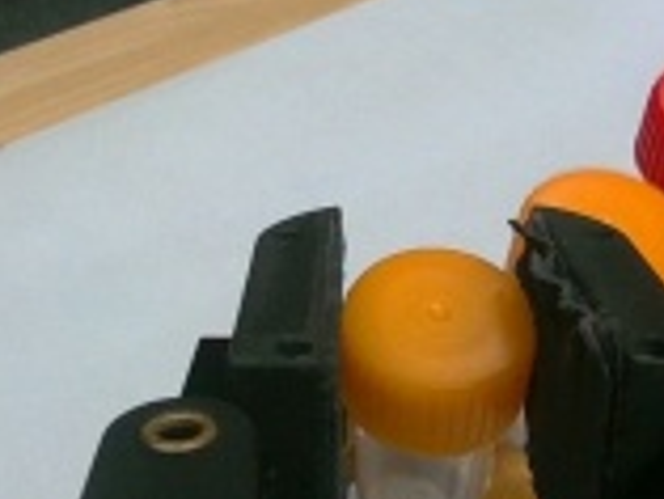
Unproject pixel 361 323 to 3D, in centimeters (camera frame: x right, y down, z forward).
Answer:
(0.3, 0.7, 8.6)

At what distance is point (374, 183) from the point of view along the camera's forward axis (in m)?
0.315

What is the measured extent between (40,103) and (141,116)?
70 mm

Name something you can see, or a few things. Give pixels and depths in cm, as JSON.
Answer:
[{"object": "end tube", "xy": [433, 353], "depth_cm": 8.2}]

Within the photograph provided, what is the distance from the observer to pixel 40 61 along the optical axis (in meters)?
0.419

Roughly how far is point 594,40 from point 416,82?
0.265 feet

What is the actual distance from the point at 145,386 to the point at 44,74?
0.210 meters

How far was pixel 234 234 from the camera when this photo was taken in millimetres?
298

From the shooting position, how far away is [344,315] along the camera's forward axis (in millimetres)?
88

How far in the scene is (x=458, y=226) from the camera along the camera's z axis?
298 mm

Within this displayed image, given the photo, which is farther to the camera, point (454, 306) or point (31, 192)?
point (31, 192)

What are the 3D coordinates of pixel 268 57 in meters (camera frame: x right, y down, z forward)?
(-0.026, -0.078, 0.376)

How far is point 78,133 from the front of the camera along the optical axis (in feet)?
1.122

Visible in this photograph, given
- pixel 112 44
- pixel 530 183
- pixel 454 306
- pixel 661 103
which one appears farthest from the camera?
pixel 112 44

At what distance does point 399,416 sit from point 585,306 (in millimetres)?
20

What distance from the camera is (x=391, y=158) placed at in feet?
1.066

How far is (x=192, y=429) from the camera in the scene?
0.071m

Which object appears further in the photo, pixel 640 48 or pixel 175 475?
pixel 640 48
